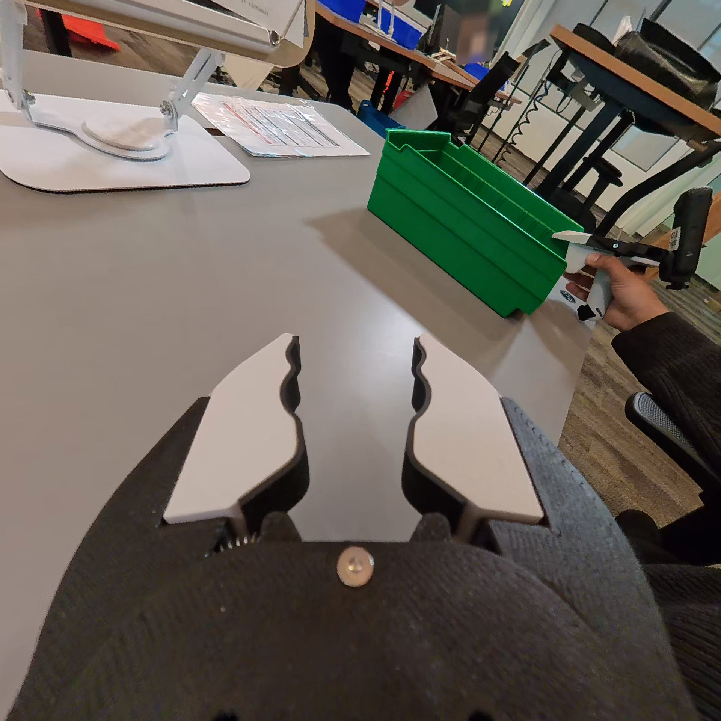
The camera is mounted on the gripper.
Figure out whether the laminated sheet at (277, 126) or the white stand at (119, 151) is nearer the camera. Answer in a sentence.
In this photo, of the white stand at (119, 151) and the laminated sheet at (277, 126), the one closer to the camera is the white stand.
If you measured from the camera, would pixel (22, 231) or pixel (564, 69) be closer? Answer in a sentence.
In the depth comparison of pixel (22, 231) and pixel (564, 69), the closer one is pixel (22, 231).
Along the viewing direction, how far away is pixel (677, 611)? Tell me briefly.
Pixel (677, 611) sits 19.3 cm from the camera.
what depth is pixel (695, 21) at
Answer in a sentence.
From where the picture was taken, pixel (695, 21) is about 376.8 cm away.
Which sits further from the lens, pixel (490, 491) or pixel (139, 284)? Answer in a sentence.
From the camera's viewpoint, the farther of pixel (139, 284) and pixel (490, 491) is pixel (139, 284).
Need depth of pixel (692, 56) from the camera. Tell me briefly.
Along the camera's viewing axis, pixel (692, 56) is 106.3 cm out.
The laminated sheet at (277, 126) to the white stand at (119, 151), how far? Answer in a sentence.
As the crow flies, the laminated sheet at (277, 126) to the white stand at (119, 151) is 30.3 cm.
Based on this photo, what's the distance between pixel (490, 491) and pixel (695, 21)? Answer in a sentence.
A string stretched from pixel (490, 491) to pixel (695, 21) would measure 699.4 cm.
